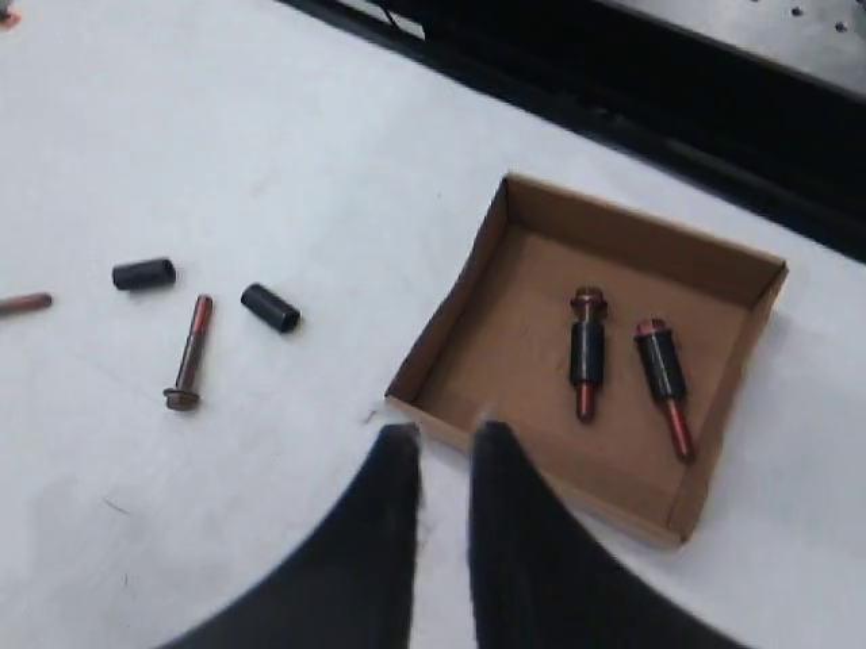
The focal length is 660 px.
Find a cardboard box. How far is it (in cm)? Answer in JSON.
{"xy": [509, 338], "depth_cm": 37.5}
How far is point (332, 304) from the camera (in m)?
0.398
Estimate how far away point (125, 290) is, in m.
0.418
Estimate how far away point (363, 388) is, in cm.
37.6
